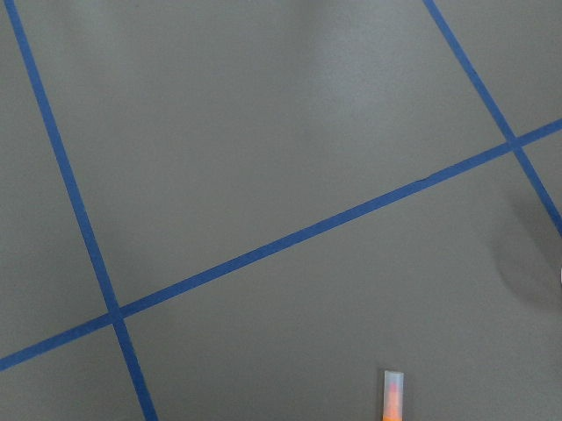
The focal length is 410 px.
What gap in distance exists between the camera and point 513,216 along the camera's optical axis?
37.8 centimetres

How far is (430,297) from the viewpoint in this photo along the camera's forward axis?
36.3 centimetres

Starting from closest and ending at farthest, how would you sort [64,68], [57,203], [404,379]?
[404,379] → [57,203] → [64,68]

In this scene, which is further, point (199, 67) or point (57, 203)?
point (199, 67)

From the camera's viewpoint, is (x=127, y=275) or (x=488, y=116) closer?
(x=127, y=275)

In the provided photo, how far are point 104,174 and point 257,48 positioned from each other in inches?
7.66

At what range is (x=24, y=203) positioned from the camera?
0.38m

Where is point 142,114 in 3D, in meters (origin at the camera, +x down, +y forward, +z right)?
(-0.095, 0.396, -0.134)

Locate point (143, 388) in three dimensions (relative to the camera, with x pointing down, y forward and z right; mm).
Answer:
(151, 348, -117)

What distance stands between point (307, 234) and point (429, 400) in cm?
17.5

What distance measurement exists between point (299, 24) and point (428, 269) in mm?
274

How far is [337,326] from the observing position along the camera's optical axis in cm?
35.8

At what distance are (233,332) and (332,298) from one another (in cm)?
9.2

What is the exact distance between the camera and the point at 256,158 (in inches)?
15.28

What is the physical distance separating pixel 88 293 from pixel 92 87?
0.20m

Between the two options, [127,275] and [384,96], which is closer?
[127,275]

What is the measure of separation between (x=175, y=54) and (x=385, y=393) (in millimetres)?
372

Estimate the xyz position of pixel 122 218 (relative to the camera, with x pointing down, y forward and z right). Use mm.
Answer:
(6, 376, -146)

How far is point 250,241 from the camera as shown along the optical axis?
1.223 ft

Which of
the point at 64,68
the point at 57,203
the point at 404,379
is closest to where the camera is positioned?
the point at 404,379

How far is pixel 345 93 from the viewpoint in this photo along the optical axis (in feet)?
1.32

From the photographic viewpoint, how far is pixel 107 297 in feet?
1.19

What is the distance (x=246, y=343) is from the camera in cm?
35.5
